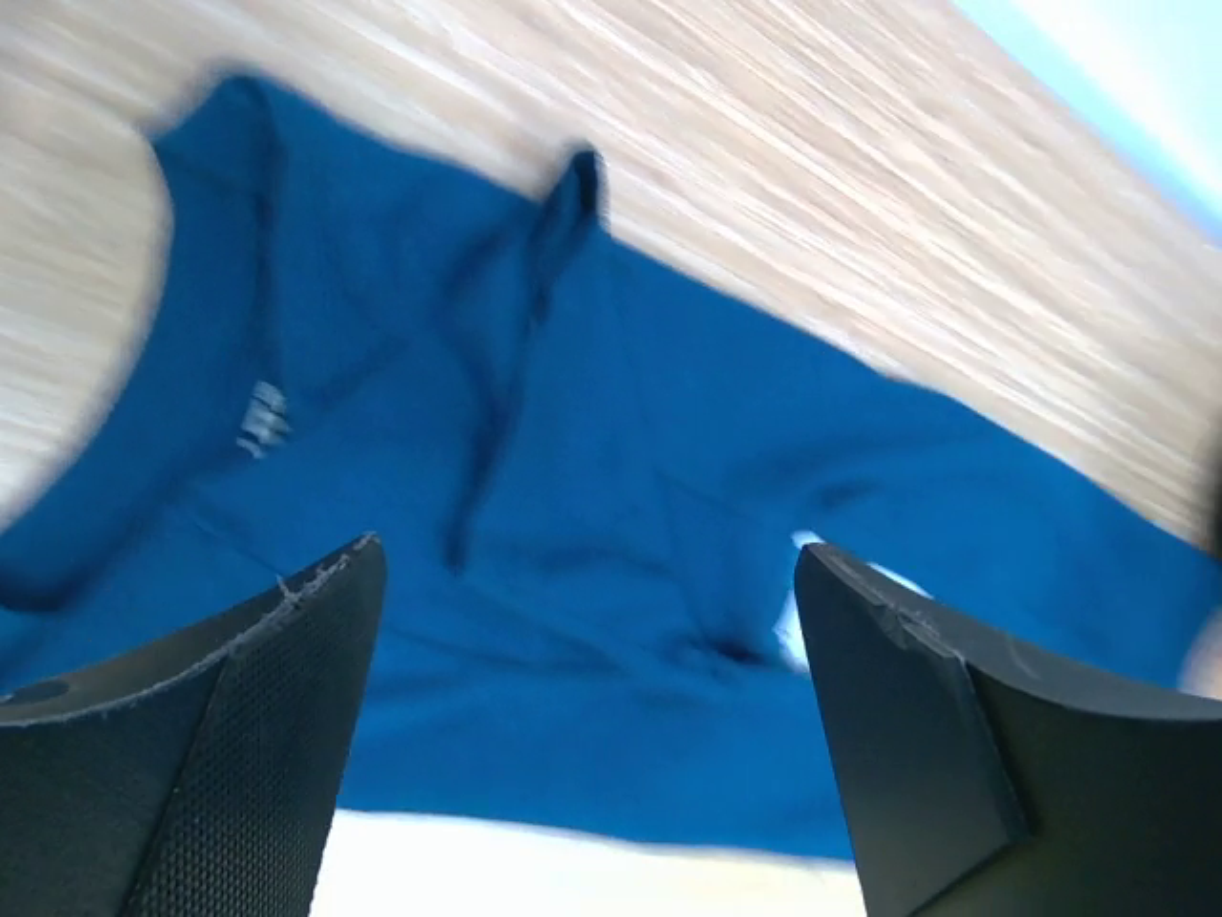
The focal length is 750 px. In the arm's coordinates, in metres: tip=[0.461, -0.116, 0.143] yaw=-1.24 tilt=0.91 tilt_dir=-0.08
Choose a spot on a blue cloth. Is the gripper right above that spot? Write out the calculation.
Blue cloth: pixel (587, 447)
Spot straight below the gripper: (437, 495)
Error right in the image ≈ 0.055 m
Error up in the image ≈ 0.015 m
Image right, in the arm's axes = (cos(yaw), sin(yaw)) = (cos(-1.24), sin(-1.24)) = (0.325, -0.946)
Image up, in the arm's axes = (-sin(yaw), cos(yaw)) = (0.946, 0.325)
Move = error right × image right + error up × image up = 0.055 × (0.325, -0.946) + 0.015 × (0.946, 0.325) = (0.032, -0.047) m
New position = tip + move = (0.461, -0.116) + (0.032, -0.047) = (0.493, -0.163) m
Length of the move = √(0.032² + (-0.047)²) = 0.057 m
Lined up (within 0.02 m)? 0.057 ≥ 0.02, so no
